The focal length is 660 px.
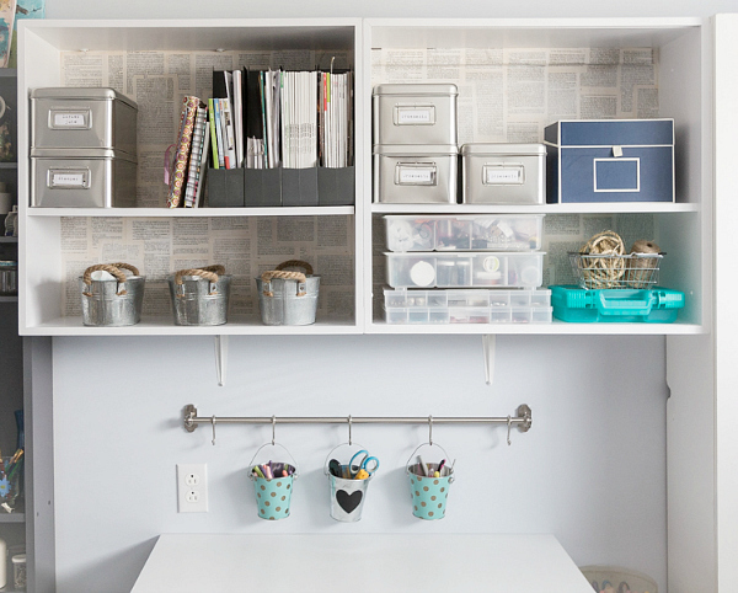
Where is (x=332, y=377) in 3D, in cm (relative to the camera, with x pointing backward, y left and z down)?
(-165, 9, 20)

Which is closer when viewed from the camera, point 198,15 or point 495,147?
point 495,147

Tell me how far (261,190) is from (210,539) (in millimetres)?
880

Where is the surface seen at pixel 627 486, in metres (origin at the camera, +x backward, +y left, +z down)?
(-1.67, -0.66, 0.48)

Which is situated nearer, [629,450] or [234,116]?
[234,116]

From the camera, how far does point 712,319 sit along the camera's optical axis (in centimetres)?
139

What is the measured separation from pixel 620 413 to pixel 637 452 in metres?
0.11

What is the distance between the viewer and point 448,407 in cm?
166

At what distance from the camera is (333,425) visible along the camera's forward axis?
1659 millimetres

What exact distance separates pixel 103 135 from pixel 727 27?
1.32 metres

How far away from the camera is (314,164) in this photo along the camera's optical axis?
140 cm

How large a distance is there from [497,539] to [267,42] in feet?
4.32

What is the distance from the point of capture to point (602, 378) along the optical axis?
5.45 ft

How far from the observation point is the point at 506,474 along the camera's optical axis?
65.7 inches

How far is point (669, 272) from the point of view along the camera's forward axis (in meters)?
1.54

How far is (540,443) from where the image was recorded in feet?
5.48

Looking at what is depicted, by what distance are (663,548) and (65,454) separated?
60.4 inches

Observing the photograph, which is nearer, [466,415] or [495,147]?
[495,147]

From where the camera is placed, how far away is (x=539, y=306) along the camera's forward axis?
1.43 metres

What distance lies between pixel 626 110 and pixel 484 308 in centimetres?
66

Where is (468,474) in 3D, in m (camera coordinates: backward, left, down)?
(-1.67, -0.25, 0.45)
